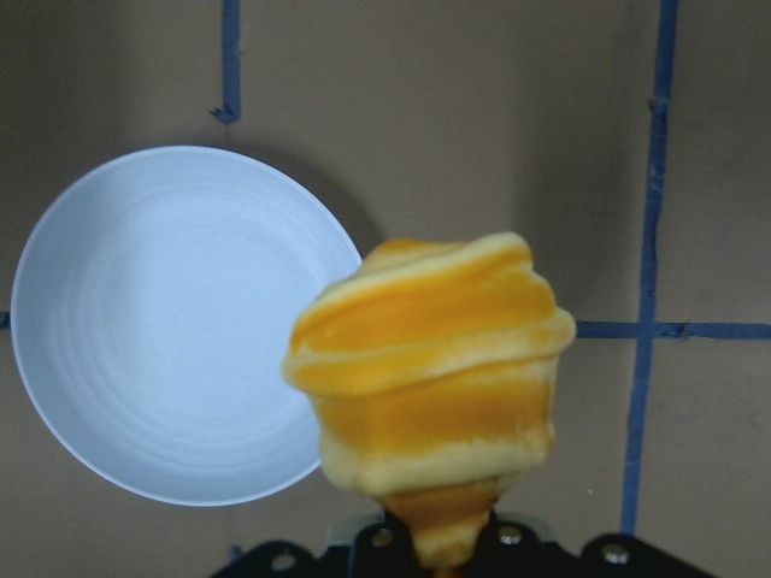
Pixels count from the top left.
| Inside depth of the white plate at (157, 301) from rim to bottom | 27 mm |
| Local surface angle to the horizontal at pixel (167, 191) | 32 degrees |
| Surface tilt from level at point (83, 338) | 34 degrees |
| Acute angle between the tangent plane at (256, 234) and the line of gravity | 84 degrees |
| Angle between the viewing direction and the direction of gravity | 9 degrees |
